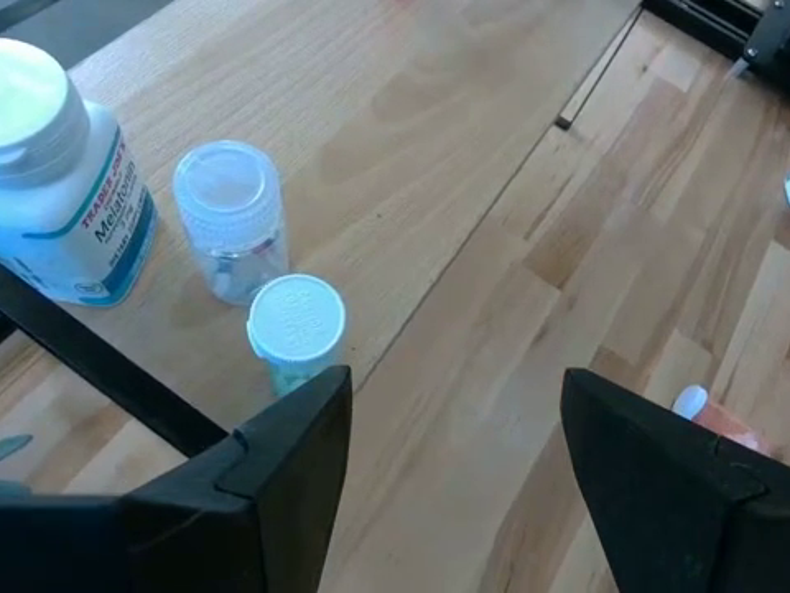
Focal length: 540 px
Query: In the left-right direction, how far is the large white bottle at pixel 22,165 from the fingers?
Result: left 11.4 centimeters
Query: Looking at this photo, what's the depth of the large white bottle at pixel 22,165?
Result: 13.8 centimeters
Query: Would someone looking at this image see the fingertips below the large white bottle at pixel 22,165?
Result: yes
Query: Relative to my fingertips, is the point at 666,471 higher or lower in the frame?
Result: lower
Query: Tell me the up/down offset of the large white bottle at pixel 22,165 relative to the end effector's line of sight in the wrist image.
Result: up 4.2 centimeters
